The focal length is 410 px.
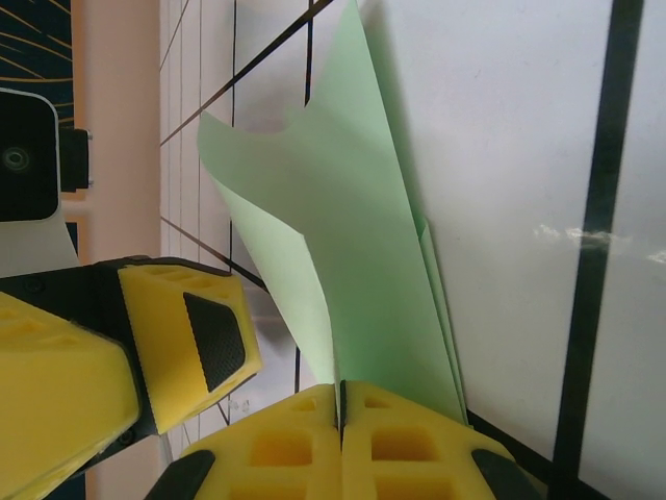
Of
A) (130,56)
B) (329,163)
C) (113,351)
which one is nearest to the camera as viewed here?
(113,351)

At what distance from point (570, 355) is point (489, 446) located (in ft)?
0.061

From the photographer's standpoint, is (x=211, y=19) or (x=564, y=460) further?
(x=211, y=19)

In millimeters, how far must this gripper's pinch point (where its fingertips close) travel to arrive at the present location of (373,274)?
32

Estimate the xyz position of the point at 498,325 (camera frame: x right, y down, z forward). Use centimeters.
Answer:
(2.9, 1.2, 7.1)

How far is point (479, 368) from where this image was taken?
0.075m

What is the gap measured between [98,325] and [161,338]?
0.122 feet

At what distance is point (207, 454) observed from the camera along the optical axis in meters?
0.063

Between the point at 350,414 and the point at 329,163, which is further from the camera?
the point at 329,163

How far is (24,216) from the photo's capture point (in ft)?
0.453

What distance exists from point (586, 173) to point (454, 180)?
2.6 cm

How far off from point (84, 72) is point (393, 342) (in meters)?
0.649

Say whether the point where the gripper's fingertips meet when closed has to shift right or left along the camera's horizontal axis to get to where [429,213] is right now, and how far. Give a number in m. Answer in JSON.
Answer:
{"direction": "right", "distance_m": 0.018}

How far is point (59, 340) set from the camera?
0.083m

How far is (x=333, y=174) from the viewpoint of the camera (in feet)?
0.393

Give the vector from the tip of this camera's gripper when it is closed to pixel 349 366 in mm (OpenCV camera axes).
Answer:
(3, -3, 21)

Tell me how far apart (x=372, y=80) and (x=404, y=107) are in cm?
1.4

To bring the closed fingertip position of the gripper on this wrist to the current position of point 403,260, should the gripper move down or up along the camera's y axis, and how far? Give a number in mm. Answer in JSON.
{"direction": "up", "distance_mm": 33}

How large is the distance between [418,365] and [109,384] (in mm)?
64

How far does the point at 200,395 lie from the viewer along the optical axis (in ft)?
0.400

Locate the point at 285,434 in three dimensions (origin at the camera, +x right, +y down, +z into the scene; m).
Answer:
(-0.008, 0.031, 0.070)

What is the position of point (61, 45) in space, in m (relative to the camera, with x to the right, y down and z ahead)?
(-0.367, -0.283, 0.551)

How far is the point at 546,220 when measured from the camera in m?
0.063

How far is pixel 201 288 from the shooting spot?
13.0 cm

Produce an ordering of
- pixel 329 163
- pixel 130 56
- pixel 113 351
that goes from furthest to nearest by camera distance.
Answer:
pixel 130 56
pixel 329 163
pixel 113 351

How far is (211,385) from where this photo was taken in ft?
0.387

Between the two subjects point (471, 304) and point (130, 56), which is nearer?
point (471, 304)
